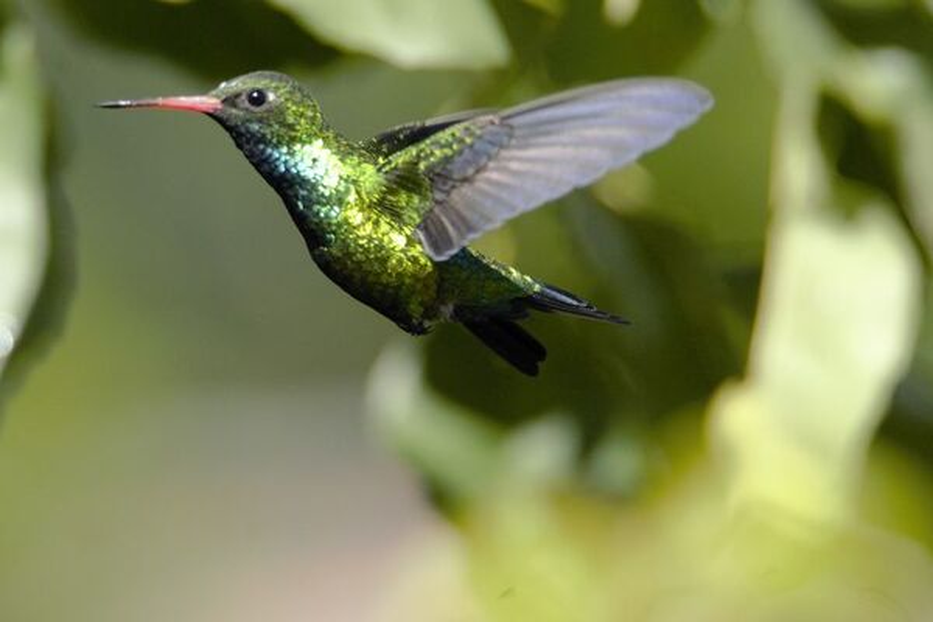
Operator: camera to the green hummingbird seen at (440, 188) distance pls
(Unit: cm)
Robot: approx. 27.3 centimeters
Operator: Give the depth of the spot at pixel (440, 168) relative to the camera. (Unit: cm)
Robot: approx. 27.4 centimeters
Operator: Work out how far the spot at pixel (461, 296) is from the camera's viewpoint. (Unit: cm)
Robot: approx. 27.4 centimeters
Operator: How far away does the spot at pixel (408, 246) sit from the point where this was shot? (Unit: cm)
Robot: approx. 26.6 centimeters
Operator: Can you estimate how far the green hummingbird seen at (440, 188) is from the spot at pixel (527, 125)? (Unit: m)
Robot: approx. 0.017 meters
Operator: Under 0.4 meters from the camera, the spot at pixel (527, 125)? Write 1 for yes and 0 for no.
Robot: 1
